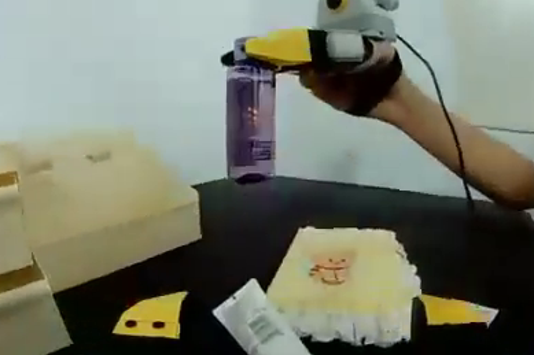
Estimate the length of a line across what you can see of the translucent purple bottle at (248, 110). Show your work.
True size ≈ 3.7 cm
Edges: (225, 111), (275, 109)
Apparent size = sqrt((275 - 225)^2 + (111 - 109)^2) = 50 px
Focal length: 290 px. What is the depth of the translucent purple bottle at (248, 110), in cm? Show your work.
Depth = focal length * true size / apparent size = 290 * 3.7 / 50 = 21.5 cm
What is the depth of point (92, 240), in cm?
22.8
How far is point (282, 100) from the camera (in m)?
0.705
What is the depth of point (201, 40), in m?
0.593
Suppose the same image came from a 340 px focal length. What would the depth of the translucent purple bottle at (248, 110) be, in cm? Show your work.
Depth = focal length * true size / apparent size = 340 * 3.7 / 50 = 25.2 cm
